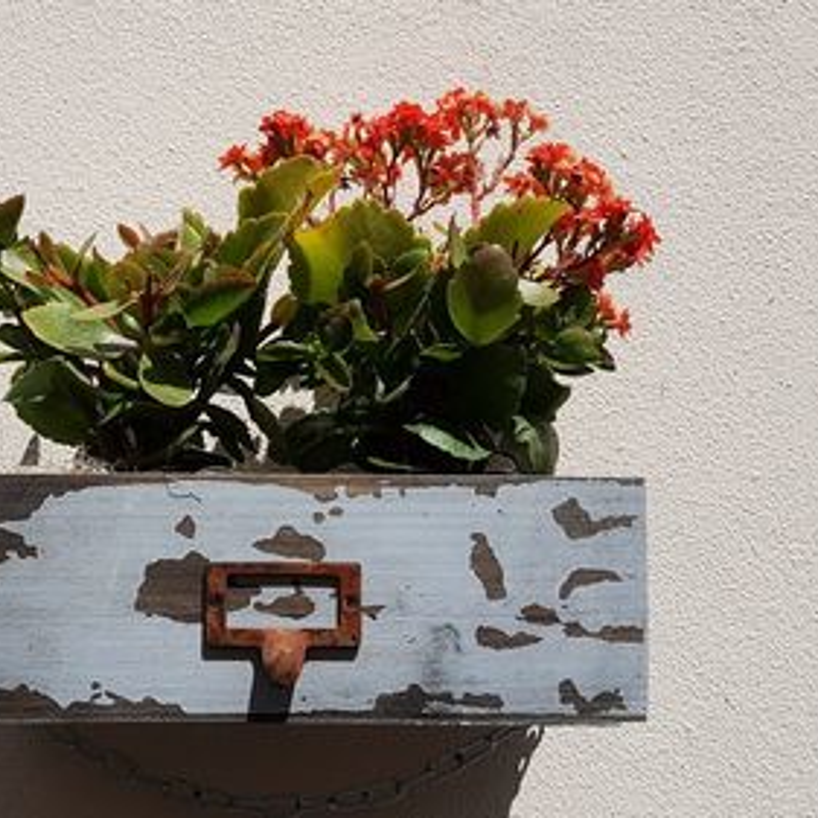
**Depth estimate for the metal drawer pull, please.**
1.20 metres.

**What's the length of the vector from the orange-red flower cluster near column 475, row 170 to the kalanchoe plant near column 344, row 307?**
0.11 metres.

**Quick one: depth of the potted plant near column 356, row 470?**
1.29 metres.

**The kalanchoe plant near column 344, row 307 is how far from the camera?**
1.24 metres.

**Find the distance between the potted plant near column 356, row 470 and the metal drawer pull near column 283, row 638.**
0.12 metres.

**Please give distance of the wooden drawer planter near column 283, row 592 from the surface at column 123, row 295.**
0.17 metres.

